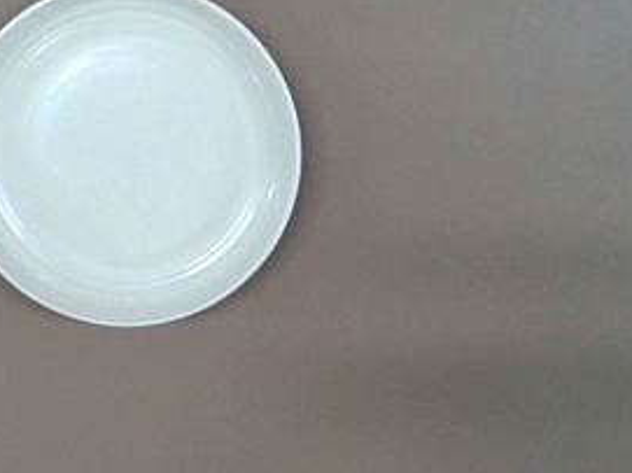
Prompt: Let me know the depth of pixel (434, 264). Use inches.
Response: 22

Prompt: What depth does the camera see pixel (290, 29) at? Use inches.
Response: 21

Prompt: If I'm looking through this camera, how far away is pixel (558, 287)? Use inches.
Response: 23

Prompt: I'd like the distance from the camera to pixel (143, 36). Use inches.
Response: 20

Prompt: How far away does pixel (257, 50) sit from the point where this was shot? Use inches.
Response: 20

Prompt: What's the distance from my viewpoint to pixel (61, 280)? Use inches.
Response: 20

